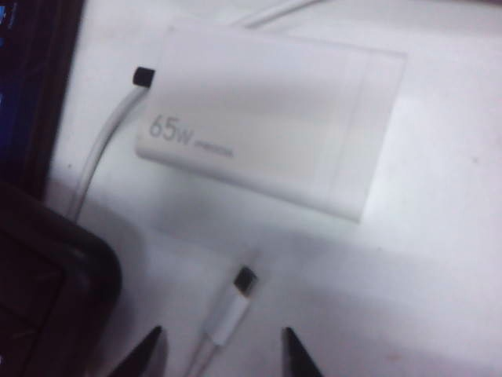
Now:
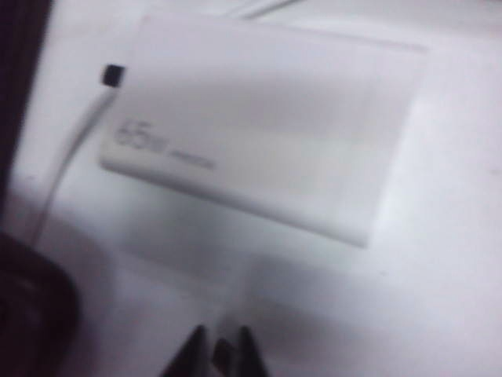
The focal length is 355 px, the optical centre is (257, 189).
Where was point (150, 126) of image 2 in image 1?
[177, 120]
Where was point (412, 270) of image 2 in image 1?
[402, 243]
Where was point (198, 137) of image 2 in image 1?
[217, 129]
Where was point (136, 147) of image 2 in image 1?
[166, 138]
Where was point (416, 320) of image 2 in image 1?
[405, 285]
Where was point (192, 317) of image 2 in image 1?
[213, 285]
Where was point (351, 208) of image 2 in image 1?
[345, 188]
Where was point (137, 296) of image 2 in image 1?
[166, 267]
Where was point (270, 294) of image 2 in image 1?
[280, 264]
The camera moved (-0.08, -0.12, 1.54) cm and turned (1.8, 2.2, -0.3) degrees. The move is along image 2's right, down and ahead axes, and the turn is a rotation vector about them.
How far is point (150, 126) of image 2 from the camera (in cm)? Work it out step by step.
In image 1: (177, 120)
Lens distortion: small
With the camera's turn undone = (177, 120) rotated by (-1.8, -2.2, 0.3) degrees = (163, 130)
Parallax in x = 163 - 150 = 13 px
Pixels from centre = 163 - 257 = -94 px
Depth = (focal length * move right - pixels from centre * move ahead) / parallax = (355 * (-0.08) - (-94) * 1.54) / 13 = (-28.4 - (-144.76)) / 13 = 116.36 / 13 = 9.0 cm
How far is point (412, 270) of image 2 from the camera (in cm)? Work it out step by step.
In image 1: (402, 243)
Lens distortion: small
With the camera's turn undone = (402, 243) rotated by (-1.8, -2.2, 0.3) degrees = (387, 254)
Parallax in x = 387 - 412 = -25 px
Pixels from centre = 387 - 257 = 130 px
Depth = (focal length * move right - pixels from centre * move ahead) / parallax = (355 * (-0.08) - 130 * 1.54) / (-25) = (-28.4 - 200.2) / (-25) = -228.6 / (-25) = 9.1 cm
